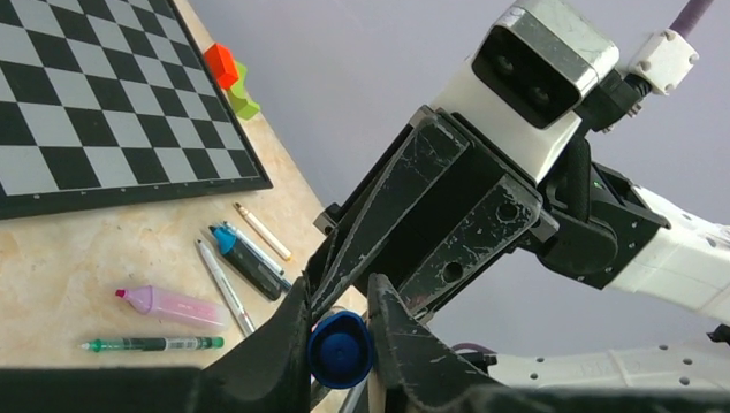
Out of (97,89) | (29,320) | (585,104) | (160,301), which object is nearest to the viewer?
(585,104)

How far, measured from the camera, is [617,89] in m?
0.183

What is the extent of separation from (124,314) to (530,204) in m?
0.290

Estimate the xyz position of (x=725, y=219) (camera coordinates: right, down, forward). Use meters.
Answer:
(0.450, 0.016, 0.634)

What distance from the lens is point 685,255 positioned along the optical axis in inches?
12.52

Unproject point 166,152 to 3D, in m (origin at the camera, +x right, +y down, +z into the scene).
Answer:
(-0.180, -0.049, 0.444)

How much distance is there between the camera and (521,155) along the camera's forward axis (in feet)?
0.715

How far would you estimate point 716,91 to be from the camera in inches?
23.86

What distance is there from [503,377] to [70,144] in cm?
39.3

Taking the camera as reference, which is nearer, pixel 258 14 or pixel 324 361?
pixel 324 361

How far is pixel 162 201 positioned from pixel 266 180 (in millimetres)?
148

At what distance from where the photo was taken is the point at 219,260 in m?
0.462

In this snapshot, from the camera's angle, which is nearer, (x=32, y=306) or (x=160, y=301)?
(x=32, y=306)

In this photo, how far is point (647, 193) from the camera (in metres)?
0.342

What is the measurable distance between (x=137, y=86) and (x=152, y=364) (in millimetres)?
256

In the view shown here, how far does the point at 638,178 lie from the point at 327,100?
1.405 ft

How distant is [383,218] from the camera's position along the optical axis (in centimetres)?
20.8

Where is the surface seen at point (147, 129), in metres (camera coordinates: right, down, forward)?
(-0.194, -0.069, 0.438)

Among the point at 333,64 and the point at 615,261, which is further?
the point at 333,64

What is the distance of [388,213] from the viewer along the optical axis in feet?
0.684

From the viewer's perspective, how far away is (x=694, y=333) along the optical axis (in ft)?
2.229

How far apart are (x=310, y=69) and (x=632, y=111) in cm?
58.5

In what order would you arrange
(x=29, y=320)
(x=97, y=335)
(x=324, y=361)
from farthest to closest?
(x=97, y=335) → (x=29, y=320) → (x=324, y=361)
